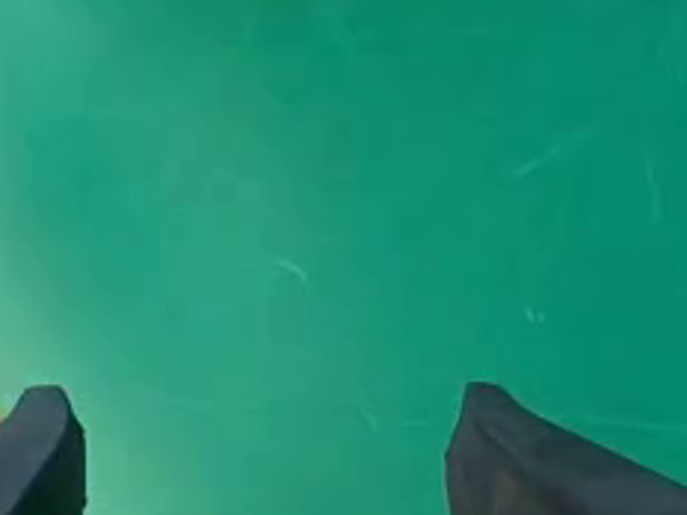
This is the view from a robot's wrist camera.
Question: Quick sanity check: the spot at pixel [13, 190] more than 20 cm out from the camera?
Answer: Yes

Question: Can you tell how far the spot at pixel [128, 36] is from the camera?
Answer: 30 cm

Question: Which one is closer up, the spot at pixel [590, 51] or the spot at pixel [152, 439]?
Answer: The spot at pixel [152, 439]

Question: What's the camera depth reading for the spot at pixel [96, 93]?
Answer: 29 cm

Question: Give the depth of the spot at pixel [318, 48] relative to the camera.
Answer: 31 cm

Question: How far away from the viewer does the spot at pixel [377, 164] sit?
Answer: 29 cm

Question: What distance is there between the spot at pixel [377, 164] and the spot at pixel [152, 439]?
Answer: 10 cm

